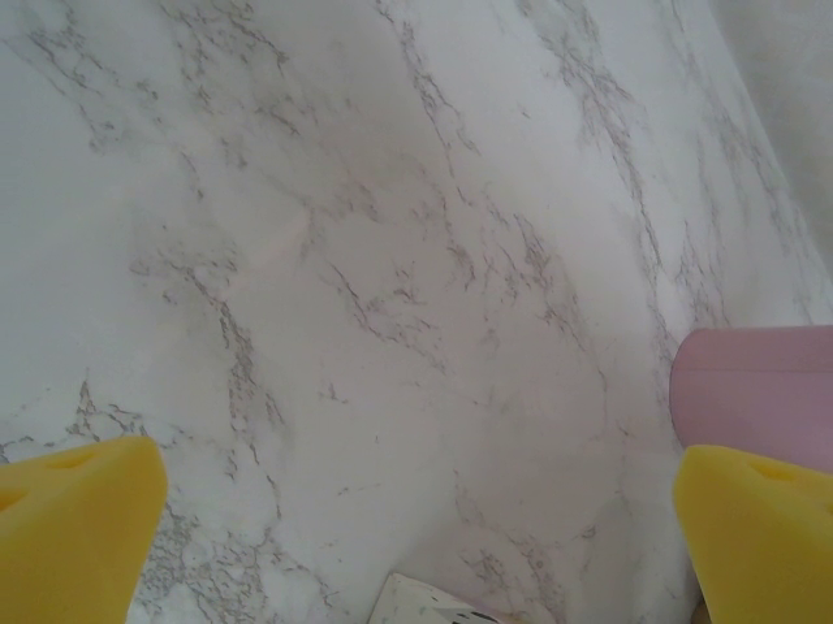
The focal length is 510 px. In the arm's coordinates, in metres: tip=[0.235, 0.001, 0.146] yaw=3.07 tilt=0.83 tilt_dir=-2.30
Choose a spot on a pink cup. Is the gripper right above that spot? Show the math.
Pink cup: at (750, 389)
Spot straight below the gripper: (233, 411)
Error right in the picture ≈ 0.314 m
Error up in the picture ≈ 0.008 m
Picture right, in the arm's axes = (cos(yaw), sin(yaw)) = (cos(3.07), sin(3.07)) = (-0.997, 0.072)
Picture up, in the arm's axes = (-sin(yaw), cos(yaw)) = (-0.072, -0.997)
Move = error right × picture right + error up × picture up = 0.314 × (-0.997, 0.072) + 0.008 × (-0.072, -0.997) = (-0.314, 0.015) m
Goal = tip + move = (0.235, 0.001) + (-0.314, 0.015) = (-0.079, 0.016) m
Length of the move = √((-0.314)² + 0.015²) = 0.314 m
Lined up (within 0.02 m)? 0.314 ≥ 0.02, so no
